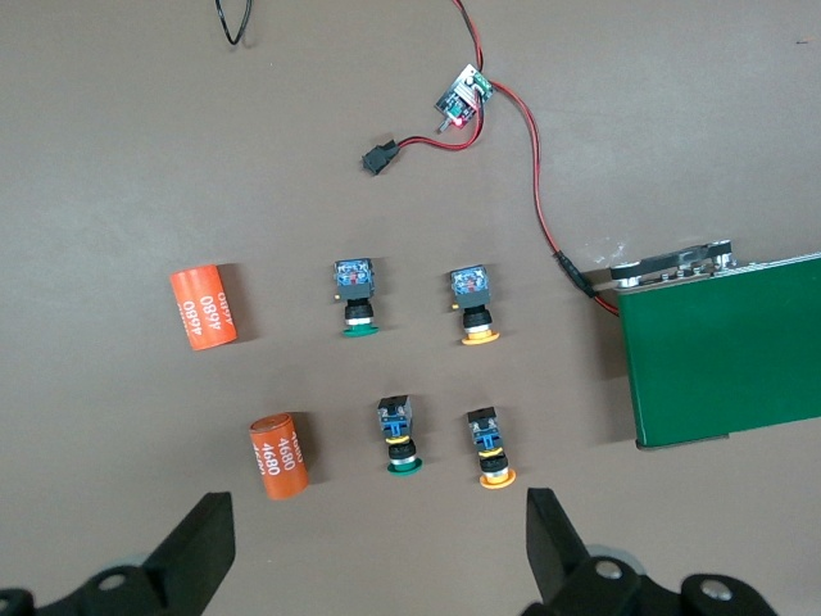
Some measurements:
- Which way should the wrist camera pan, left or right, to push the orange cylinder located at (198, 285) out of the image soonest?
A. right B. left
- A.
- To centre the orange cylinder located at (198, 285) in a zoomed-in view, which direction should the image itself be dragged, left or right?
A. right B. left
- A.
